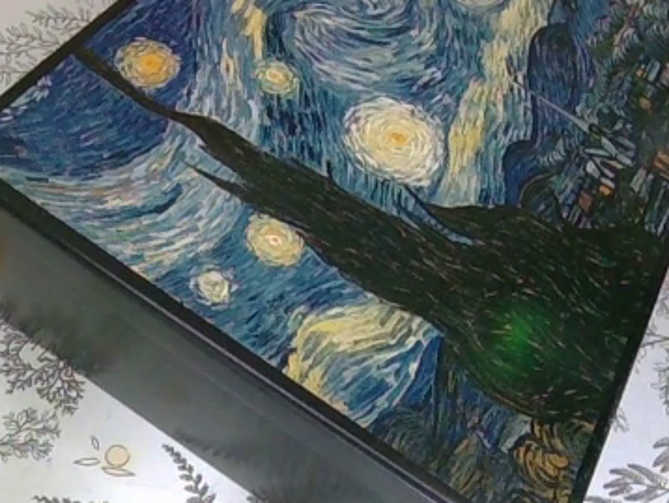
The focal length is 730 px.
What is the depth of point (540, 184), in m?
0.218
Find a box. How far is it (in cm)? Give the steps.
Position in the image: (341, 199)
Opposite edges: (114, 6), (634, 353)
Apparent size = sqrt((634 - 114)**2 + (353 - 6)**2) = 625 px
True size ~ 17.6 cm
Distance = focal length * true size / apparent size = 730 * 17.6 / 625 = 20.6 cm
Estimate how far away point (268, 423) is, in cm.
19.0
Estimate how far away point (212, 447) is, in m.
0.230
